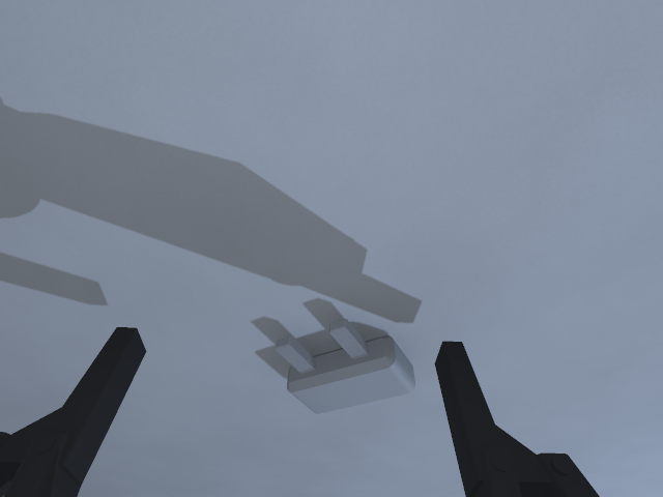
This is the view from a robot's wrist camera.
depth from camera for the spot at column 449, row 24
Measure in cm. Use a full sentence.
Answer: Relative to the camera, the spot at column 449, row 24 sits at a depth of 7.5 cm.
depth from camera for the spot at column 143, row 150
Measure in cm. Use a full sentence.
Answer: Relative to the camera, the spot at column 143, row 150 sits at a depth of 9.5 cm.
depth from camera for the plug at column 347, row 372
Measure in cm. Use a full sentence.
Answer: Relative to the camera, the plug at column 347, row 372 sits at a depth of 13.7 cm.
